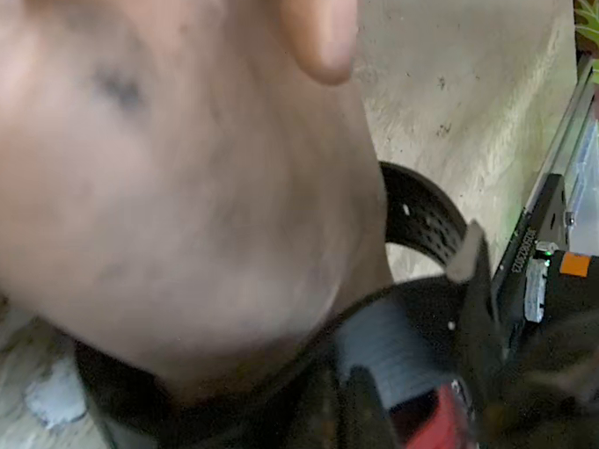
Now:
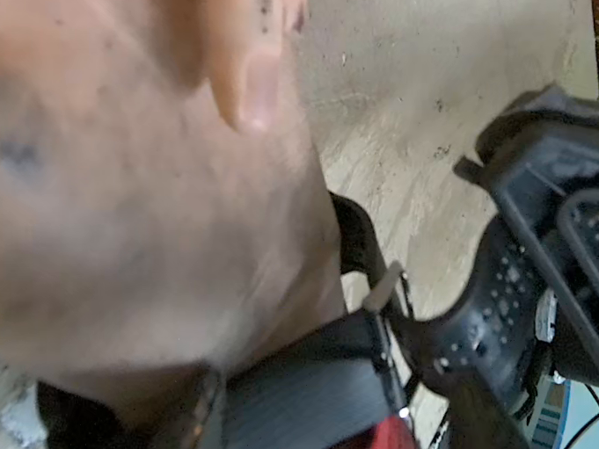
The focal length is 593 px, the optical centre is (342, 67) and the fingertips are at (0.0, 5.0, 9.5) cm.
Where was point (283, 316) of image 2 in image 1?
[343, 281]
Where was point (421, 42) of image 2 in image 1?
[426, 17]
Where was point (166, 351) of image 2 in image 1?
[248, 319]
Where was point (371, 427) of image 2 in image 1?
[431, 392]
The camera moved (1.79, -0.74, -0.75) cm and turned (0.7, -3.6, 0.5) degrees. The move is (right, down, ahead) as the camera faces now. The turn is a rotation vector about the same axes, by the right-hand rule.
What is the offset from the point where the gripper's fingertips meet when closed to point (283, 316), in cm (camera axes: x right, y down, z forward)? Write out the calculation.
Match in image 1: (343, 281)
Lens distortion: small
Without the rotation = (343, 281) rotated by (-0.7, 3.6, -0.5) degrees = (382, 290)
Parallax in x = 382 - 283 = 99 px
Pixels from centre = 382 - 342 = 40 px
Depth = (focal length * move right - pixels from centre * move ahead) / parallax = (593 * 1.79 - 40 * (-0.75)) / 99 = (1061.47 - (-30)) / 99 = 1091.47 / 99 = 11.0 cm
Right of the camera ≈ -1.1 cm
Down from the camera ≈ 4.3 cm
From the fingertips = (right, down, depth) - fingertips = (-1.1, 4.3, 11.0) - (0.0, 5.0, 9.5) = (-1.1, -0.7, 1.5) cm
Would the fingertips close on that exact spot? no
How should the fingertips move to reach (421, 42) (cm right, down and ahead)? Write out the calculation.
Match in image 1: (426, 17)
Lens distortion: small
Without the rotation = (426, 17) rotated by (-0.7, 3.6, -0.5) degrees = (464, 23)
Parallax in x = 464 - 421 = 43 px
Pixels from centre = 464 - 342 = 122 px
Depth = (focal length * move right - pixels from centre * move ahead) / parallax = (593 * 1.79 - 122 * (-0.75)) / 43 = (1061.47 - (-91.5)) / 43 = 1152.97 / 43 = 26.8 cm
Right of the camera = (x - centre x) * depth / focal length = (421 - 342) * 26.8 / 593 = 3.6 cm
Down from the camera = (y - centre y) * depth / focal length = (42 - 67) * 26.8 / 593 = -1.1 cm
From the fingertips = (right, down, depth) - fingertips = (3.6, -1.1, 26.8) - (0.0, 5.0, 9.5) = (3.6, -6.1, 17.3) cm
Would the fingertips close on that exact spot? no
